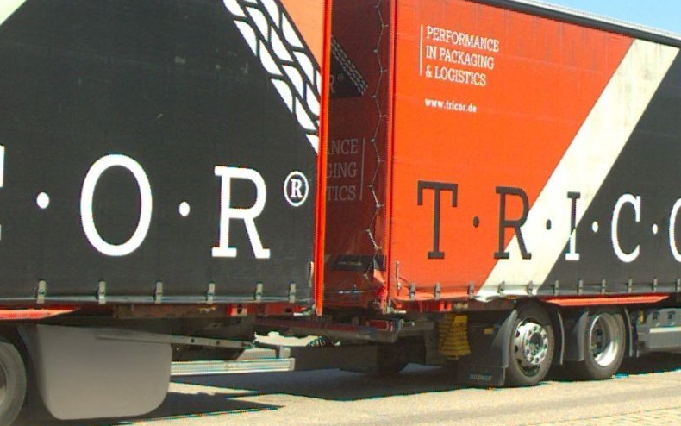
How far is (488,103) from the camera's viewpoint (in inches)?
564

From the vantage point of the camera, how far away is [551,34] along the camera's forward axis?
1506cm

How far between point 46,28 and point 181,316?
251cm

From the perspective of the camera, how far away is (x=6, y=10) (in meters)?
10.3

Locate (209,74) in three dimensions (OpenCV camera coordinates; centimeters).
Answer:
(-108, -110, 1175)

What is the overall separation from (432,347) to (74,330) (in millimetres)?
4296

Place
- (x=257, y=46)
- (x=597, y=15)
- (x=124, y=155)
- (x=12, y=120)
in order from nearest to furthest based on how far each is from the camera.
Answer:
(x=12, y=120)
(x=124, y=155)
(x=257, y=46)
(x=597, y=15)

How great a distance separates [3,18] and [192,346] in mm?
3071

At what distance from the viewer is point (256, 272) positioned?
39.6ft

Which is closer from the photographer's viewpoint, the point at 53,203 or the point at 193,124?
the point at 53,203

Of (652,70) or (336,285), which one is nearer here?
(336,285)

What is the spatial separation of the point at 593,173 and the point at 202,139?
18.4 feet

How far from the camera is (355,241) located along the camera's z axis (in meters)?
13.0

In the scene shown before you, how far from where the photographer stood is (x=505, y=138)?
47.6 feet

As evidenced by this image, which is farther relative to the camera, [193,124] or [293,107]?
[293,107]

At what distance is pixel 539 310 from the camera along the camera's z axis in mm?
15173

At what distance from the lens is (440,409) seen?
12623mm

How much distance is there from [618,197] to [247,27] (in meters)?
5.79

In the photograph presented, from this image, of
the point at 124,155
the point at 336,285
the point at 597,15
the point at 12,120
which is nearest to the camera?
the point at 12,120

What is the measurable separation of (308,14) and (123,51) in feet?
9.63

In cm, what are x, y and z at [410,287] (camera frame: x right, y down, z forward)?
(69, 69, 1350)

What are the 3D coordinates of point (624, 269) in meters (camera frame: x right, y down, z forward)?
(3.34, 0.63, 16.19)

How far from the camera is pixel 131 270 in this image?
11.3m
